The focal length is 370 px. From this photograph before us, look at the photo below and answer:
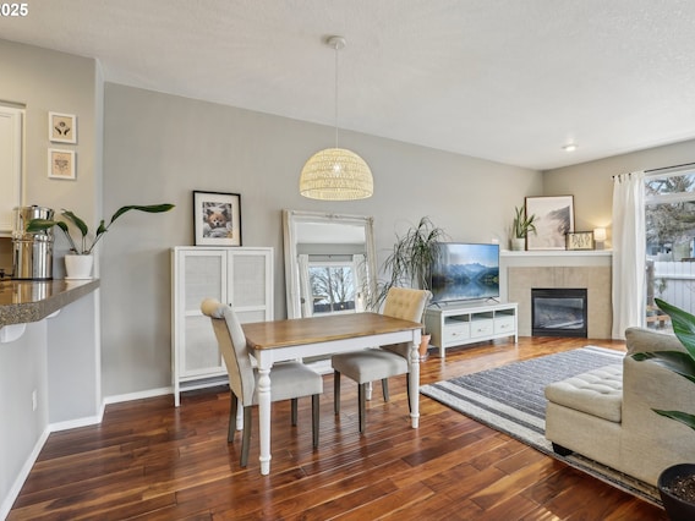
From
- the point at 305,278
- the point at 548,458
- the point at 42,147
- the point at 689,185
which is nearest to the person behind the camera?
the point at 548,458

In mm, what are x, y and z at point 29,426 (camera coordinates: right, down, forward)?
(-1881, 984, 2279)

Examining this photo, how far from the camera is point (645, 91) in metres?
3.20

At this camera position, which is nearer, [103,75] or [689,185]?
[103,75]

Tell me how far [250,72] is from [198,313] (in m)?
2.06

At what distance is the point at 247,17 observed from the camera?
231 cm

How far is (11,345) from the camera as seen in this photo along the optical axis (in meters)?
1.98

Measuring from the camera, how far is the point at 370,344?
255cm

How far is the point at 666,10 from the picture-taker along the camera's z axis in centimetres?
214

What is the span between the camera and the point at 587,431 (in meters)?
2.04

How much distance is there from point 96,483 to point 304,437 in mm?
1173

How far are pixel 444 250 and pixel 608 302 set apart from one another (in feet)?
8.84

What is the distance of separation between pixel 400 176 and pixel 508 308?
2389 mm

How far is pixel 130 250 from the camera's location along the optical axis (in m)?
3.29

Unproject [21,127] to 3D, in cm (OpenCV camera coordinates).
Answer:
(-225, -92, 266)

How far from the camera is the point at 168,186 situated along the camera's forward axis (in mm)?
3447

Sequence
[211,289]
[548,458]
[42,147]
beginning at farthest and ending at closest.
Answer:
[211,289] > [42,147] > [548,458]

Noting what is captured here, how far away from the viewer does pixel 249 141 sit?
12.5ft

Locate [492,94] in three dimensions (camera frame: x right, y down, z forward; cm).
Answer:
(134, -153, 336)

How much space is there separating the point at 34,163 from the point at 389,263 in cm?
343

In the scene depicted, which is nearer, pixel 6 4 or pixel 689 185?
pixel 6 4

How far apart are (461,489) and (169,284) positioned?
9.39ft
